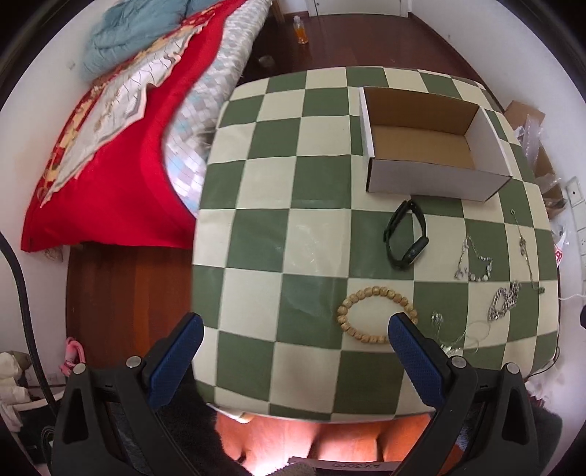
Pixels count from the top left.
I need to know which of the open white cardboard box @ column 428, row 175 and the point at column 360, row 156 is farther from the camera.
the point at column 360, row 156

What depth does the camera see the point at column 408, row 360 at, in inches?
3.3 inches

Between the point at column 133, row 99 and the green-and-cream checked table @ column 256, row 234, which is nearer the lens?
the green-and-cream checked table @ column 256, row 234

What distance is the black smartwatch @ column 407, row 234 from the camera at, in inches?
8.9 inches

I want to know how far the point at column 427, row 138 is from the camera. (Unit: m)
0.246 meters

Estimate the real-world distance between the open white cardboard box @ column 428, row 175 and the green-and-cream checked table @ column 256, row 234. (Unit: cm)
20.6 centimeters

